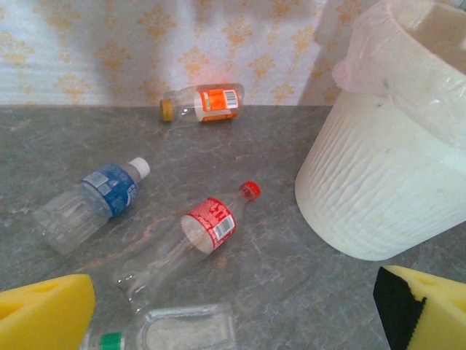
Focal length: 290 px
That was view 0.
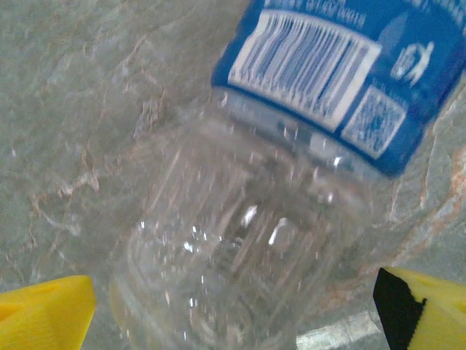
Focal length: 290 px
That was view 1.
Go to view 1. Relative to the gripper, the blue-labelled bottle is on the right.
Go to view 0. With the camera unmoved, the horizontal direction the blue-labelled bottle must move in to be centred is right.
